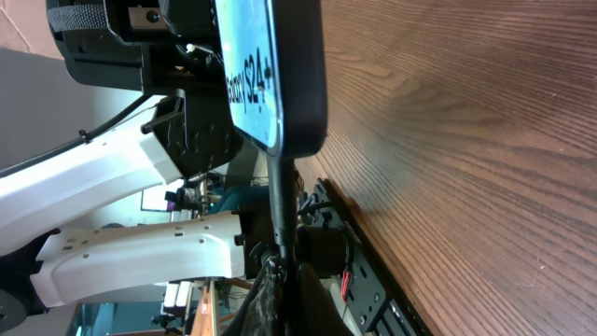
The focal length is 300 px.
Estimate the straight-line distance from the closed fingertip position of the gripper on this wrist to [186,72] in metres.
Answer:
0.195

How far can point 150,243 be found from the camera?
1.026 ft

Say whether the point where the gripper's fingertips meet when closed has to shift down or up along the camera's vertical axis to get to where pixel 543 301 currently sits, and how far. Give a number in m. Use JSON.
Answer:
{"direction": "down", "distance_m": 0.060}

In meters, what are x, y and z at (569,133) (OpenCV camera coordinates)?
(0.191, -0.023, 0.209)

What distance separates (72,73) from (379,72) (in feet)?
1.187

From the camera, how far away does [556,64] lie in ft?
0.733

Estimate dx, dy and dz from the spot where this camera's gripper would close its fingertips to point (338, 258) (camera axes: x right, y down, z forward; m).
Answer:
(0.054, 0.081, 0.288)

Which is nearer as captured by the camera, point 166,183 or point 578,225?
point 578,225

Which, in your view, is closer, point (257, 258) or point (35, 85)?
point (257, 258)

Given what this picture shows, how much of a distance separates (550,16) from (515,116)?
7.8cm

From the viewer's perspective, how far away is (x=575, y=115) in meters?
0.208

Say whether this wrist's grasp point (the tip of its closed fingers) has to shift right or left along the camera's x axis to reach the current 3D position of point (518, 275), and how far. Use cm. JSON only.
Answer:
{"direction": "right", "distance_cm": 16.9}

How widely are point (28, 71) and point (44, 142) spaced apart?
2.368ft

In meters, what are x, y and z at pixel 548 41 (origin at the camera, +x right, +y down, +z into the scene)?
(0.194, -0.096, 0.231)

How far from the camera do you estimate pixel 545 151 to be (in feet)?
0.729

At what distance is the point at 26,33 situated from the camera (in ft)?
2.151

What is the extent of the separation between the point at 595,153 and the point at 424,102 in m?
0.168

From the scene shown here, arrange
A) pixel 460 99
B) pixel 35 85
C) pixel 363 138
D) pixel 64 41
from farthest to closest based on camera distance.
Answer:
pixel 35 85 → pixel 363 138 → pixel 460 99 → pixel 64 41

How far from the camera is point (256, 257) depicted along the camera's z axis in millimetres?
324

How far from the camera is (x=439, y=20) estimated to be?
33.8 cm

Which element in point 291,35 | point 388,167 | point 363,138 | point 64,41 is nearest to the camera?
point 291,35

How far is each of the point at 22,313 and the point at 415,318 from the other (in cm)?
37.4

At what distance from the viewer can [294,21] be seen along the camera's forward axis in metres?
0.044

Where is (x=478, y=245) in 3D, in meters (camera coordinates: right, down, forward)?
(0.158, 0.068, 0.260)

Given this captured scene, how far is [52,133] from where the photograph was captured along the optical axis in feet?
10.443

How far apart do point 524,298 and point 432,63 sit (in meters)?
0.245

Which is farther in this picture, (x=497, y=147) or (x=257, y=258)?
(x=257, y=258)
